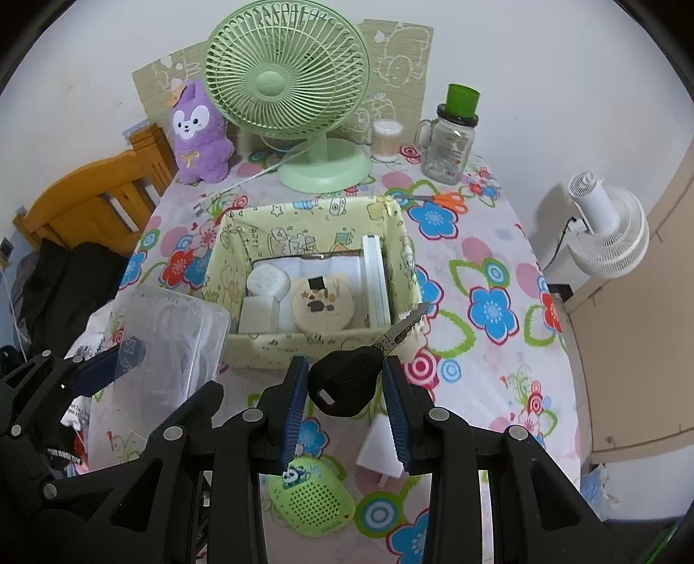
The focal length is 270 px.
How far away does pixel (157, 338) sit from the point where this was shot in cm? ~11.4 cm.
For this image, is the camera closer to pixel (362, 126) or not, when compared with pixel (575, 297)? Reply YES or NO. YES.
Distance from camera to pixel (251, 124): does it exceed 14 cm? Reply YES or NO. YES.
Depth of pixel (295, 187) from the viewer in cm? ~43.1 cm.
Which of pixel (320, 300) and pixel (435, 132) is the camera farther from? Pixel (435, 132).
